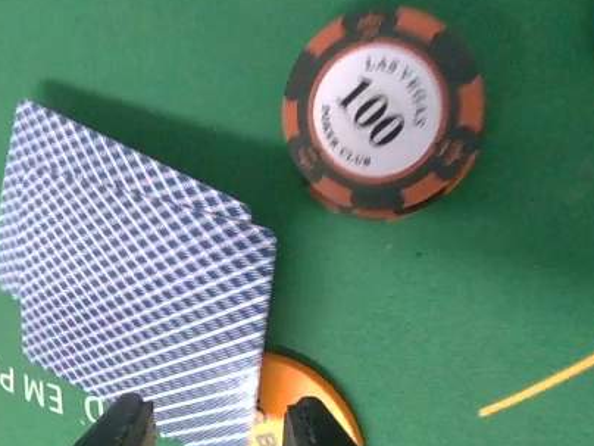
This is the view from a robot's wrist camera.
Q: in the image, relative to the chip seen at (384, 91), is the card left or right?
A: Left
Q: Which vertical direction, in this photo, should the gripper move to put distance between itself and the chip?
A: Down
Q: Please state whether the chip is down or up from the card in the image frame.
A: Up
